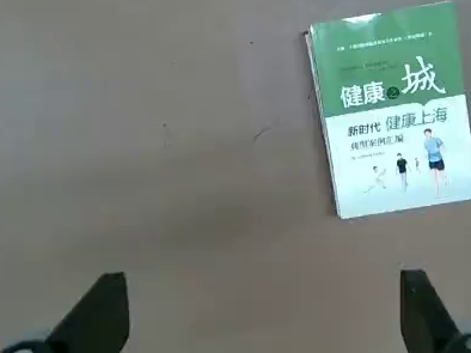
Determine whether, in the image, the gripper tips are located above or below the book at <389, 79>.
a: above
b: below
b: below
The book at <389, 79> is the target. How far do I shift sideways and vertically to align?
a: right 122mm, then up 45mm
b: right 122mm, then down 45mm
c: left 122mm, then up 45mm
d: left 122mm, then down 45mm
a: right 122mm, then up 45mm
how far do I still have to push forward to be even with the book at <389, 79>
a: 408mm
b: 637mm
a: 408mm
